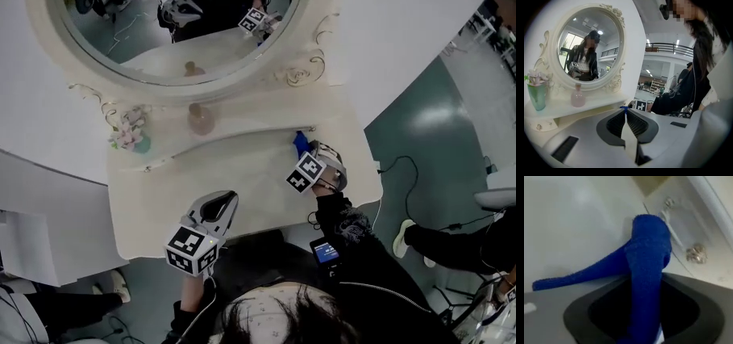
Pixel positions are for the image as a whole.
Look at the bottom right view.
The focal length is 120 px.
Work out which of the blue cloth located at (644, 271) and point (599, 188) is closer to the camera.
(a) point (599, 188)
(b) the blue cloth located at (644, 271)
(b) the blue cloth located at (644, 271)
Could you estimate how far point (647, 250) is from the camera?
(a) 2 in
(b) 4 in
(b) 4 in
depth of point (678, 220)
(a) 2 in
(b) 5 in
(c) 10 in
(b) 5 in
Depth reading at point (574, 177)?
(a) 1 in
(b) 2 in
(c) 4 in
(c) 4 in
